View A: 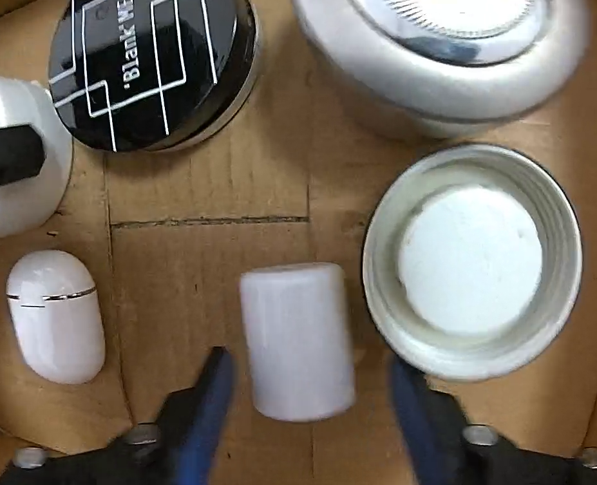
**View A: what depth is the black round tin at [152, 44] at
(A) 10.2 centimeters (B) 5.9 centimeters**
A

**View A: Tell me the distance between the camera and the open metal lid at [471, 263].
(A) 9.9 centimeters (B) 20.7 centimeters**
A

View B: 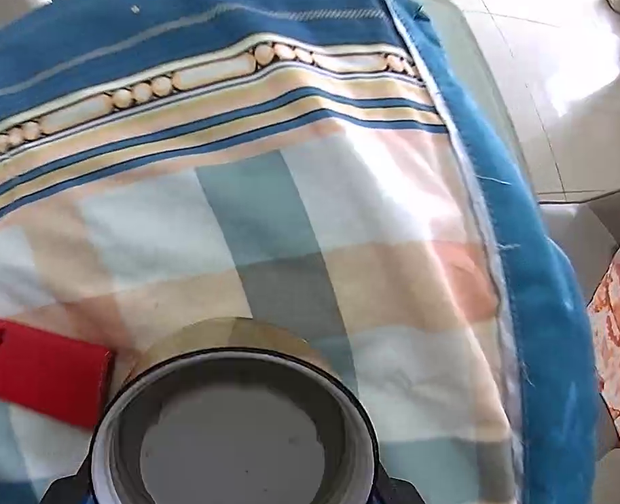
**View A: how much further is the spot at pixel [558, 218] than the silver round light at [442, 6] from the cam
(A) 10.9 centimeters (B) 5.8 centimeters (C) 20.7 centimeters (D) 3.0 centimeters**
D

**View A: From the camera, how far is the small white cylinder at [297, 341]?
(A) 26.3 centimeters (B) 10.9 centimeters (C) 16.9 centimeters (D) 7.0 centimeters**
B

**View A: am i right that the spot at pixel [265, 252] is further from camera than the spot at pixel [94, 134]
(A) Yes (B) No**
A

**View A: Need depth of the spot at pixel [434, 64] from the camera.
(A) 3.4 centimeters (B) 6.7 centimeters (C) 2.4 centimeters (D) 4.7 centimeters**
B

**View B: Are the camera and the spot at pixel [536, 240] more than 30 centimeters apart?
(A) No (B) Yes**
A

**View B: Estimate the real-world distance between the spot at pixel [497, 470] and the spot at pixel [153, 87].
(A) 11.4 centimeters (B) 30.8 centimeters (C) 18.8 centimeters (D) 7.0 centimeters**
C

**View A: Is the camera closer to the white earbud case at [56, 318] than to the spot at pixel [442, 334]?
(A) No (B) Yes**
A

